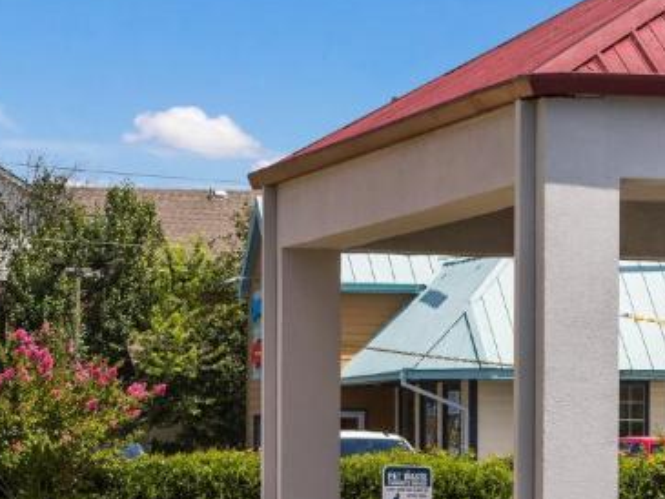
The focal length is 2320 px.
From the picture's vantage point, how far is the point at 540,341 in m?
14.9

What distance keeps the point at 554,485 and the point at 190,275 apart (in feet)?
151

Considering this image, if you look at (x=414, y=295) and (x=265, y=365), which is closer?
(x=265, y=365)

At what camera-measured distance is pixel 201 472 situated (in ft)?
117

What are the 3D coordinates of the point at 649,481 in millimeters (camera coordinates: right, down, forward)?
(5026, 3688, 36569)

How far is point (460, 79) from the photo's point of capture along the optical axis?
18931mm

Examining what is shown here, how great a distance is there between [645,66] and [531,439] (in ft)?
8.37

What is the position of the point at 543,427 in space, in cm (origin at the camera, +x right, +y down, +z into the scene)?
(134, 113, 1471)

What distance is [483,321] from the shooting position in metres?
42.9

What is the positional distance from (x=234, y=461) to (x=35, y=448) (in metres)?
3.06

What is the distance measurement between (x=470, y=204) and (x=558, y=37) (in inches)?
71.0

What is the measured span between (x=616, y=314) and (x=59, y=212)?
4454 centimetres

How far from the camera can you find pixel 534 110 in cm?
1493

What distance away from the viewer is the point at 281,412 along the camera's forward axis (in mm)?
18956

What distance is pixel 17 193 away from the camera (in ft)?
206

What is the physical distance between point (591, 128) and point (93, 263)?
43638 millimetres

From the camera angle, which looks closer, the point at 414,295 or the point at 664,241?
the point at 664,241

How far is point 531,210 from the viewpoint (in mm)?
14870

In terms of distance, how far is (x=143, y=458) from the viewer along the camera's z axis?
37.1 meters

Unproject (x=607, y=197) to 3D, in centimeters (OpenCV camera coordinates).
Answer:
(177, -34, 1489)
